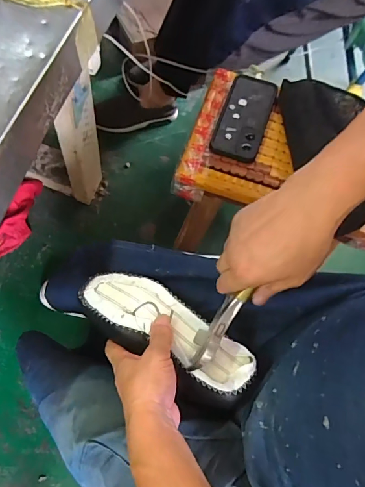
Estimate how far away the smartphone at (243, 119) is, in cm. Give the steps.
Edges: (257, 78), (229, 159)
Physical size parallel to the image plane ~ 14.7 cm
Size in the image = sqrt((257 - 229)**2 + (159 - 78)**2) = 86 px
Focal length ~ 370 px
Distance from the camera = focal length * physical size / size in the image = 370 * 14.7 / 86 = 63.2 cm
